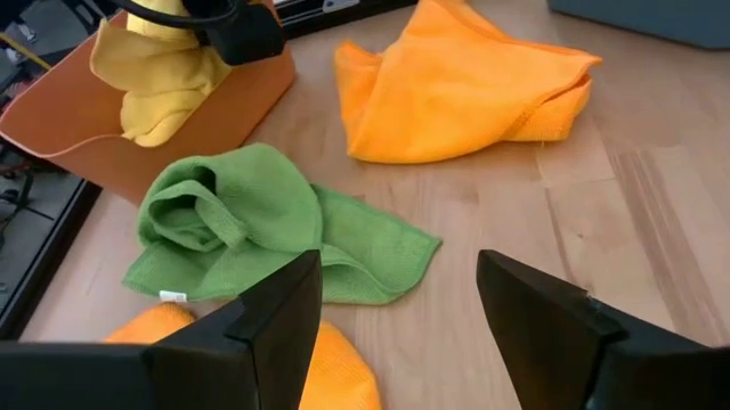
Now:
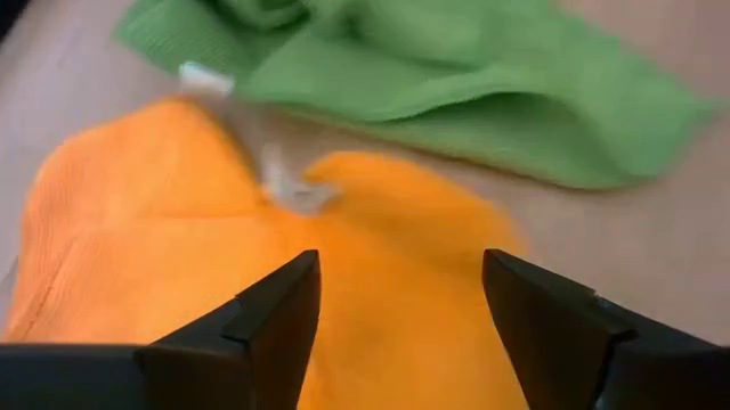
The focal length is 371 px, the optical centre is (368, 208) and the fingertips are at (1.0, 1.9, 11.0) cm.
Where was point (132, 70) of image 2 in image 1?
[132, 295]
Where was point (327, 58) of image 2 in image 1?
[239, 264]
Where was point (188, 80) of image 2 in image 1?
[164, 297]
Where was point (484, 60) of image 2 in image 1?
[321, 246]
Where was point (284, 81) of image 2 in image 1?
[218, 283]
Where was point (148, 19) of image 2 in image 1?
[141, 269]
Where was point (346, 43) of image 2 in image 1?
[250, 251]
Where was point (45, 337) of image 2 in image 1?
out of view
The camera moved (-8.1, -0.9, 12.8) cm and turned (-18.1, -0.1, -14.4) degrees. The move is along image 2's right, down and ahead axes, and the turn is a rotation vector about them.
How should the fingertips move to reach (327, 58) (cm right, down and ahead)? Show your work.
Same point in image 1: (239, 264)
Lens distortion: small
With the camera's turn undone = (239, 264) rotated by (18.1, 0.1, 14.4) degrees = (243, 112)
Shift in x = 243 - 327 = -84 px
Pixels from centre = 243 - 368 = -125 px
Depth = (focal length * move right - pixels from centre * move ahead) / shift = (371 * (-8.1) - (-125) * 12.8) / (-84) = (-3005.1 - (-1600)) / (-84) = -1405.1 / (-84) = 16.7 cm
Right of the camera = (x - centre x) * depth / focal length = (327 - 368) * 16.7 / 371 = -1.8 cm
Down from the camera = (y - centre y) * depth / focal length = (58 - 208) * 16.7 / 371 = -6.8 cm
From the fingertips = (right, down, depth) - fingertips = (-1.8, -6.8, 16.7) - (1.0, 1.9, 11.0) = (-2.8, -8.7, 5.7) cm
Between the fingers? no
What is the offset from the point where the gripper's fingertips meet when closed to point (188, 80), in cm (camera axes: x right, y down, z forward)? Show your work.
Same point in image 1: (164, 297)
Lens distortion: small
With the camera's turn undone = (164, 297) rotated by (18.1, 0.1, 14.4) degrees = (165, 126)
Shift in y = 126 - 80 = 46 px
Pixels from centre = 126 - 208 = -82 px
Depth = (focal length * move down - pixels from centre * move ahead) / shift = (371 * (-0.9) - (-82) * 12.8) / 46 = (-333.9 - (-1049.6)) / 46 = 715.7 / 46 = 15.6 cm
Right of the camera = (x - centre x) * depth / focal length = (188 - 368) * 15.6 / 371 = -7.6 cm
Down from the camera = (y - centre y) * depth / focal length = (80 - 208) * 15.6 / 371 = -5.4 cm
From the fingertips = (right, down, depth) - fingertips = (-7.6, -5.4, 15.6) - (1.0, 1.9, 11.0) = (-8.6, -7.3, 4.6) cm
Between the fingers? no
